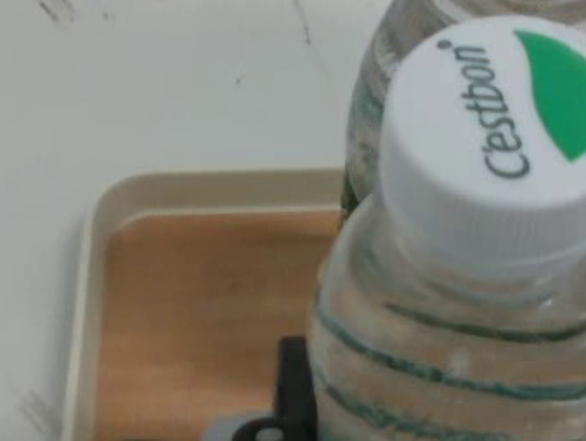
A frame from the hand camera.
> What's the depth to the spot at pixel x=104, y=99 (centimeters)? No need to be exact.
42 cm
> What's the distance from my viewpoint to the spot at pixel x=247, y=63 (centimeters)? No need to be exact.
43 cm
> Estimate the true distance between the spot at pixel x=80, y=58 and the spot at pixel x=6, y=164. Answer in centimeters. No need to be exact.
6 cm
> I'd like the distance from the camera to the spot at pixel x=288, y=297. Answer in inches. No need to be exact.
14 in
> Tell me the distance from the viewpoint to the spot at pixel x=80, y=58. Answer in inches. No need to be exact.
17 in
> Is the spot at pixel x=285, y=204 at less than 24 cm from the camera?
No
